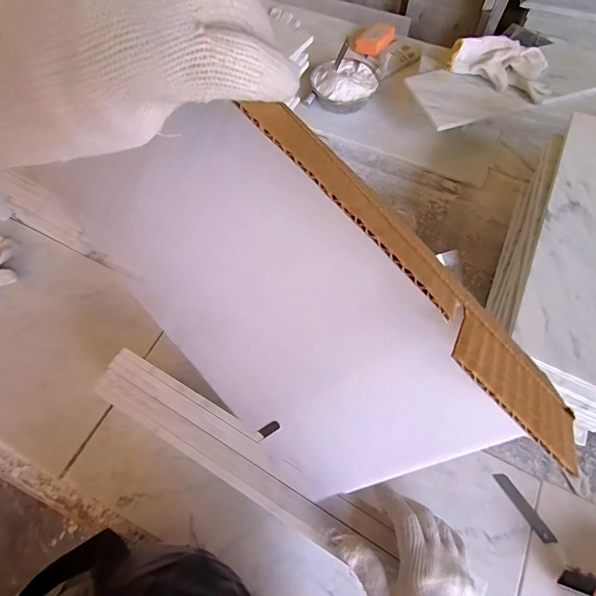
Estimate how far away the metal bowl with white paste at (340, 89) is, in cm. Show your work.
Opposite edges: (310, 83), (379, 83)
Actual span ≈ 15.1 cm
Apparent span = 379 - 310 = 69 px
Focal length ≈ 370 px
Depth = focal length · actual span / apparent span = 370 · 15.1 / 69 = 81.0 cm
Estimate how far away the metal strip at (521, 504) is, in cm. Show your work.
Opposite edges: (497, 473), (551, 543)
Actual span ≈ 12.2 cm
Apparent span = √((551 - 497)² + (543 - 473)²) = 88 px
Depth = focal length · actual span / apparent span = 370 · 12.2 / 88 = 51.3 cm
